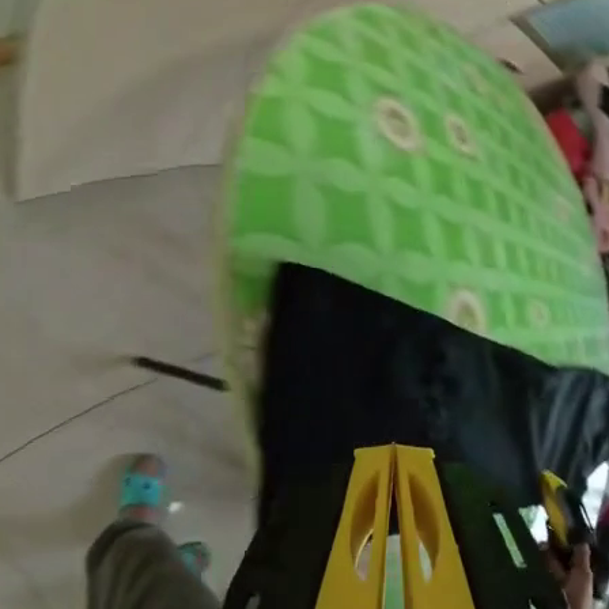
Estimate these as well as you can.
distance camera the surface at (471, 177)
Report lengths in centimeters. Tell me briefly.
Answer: In this image, the depth of the surface at (471, 177) is roughly 48.3 centimeters.
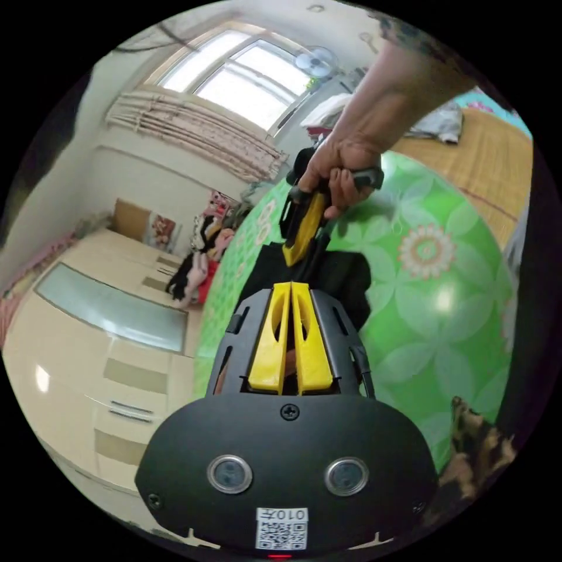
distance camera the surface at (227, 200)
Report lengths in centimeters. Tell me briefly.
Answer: In this image, the depth of the surface at (227, 200) is roughly 199.4 centimeters.
